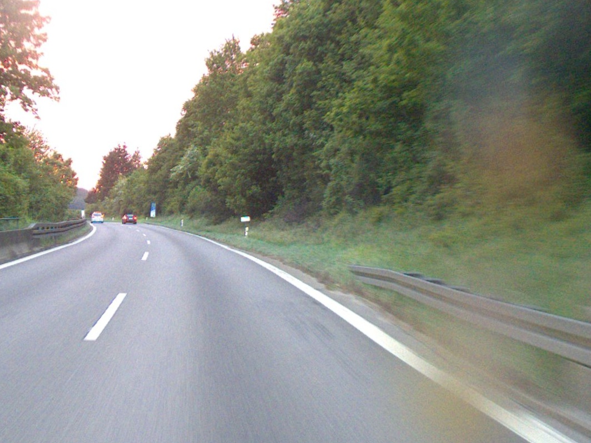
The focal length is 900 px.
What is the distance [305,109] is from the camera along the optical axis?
5435 cm

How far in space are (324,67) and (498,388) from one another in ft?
147

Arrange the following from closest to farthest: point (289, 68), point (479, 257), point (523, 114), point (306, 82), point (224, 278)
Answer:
1. point (479, 257)
2. point (224, 278)
3. point (523, 114)
4. point (306, 82)
5. point (289, 68)

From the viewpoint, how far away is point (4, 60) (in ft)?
137

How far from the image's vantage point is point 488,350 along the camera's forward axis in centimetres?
953

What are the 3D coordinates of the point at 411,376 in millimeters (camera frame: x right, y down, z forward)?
(1167, 1492, 9216)

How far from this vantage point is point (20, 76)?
42.0m

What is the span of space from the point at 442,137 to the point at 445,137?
0.19 metres

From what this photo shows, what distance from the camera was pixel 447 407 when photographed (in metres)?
7.63

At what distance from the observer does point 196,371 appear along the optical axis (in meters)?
9.02

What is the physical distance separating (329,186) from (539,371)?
37.9m

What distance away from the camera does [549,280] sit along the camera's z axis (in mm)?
15318

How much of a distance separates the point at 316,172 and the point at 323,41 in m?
9.26

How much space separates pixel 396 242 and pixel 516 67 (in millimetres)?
6133

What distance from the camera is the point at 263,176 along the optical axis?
71050 mm

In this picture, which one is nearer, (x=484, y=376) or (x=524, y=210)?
(x=484, y=376)

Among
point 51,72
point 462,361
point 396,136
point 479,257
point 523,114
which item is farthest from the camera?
point 51,72

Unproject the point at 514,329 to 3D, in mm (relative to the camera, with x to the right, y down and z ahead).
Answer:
(2075, 976, 8742)

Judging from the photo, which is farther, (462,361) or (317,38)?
(317,38)

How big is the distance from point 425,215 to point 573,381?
2268 cm

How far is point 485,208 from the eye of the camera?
25.0m

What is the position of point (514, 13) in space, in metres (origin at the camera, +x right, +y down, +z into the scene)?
(5.85, -5.31, 24.52)

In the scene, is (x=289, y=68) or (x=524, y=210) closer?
(x=524, y=210)
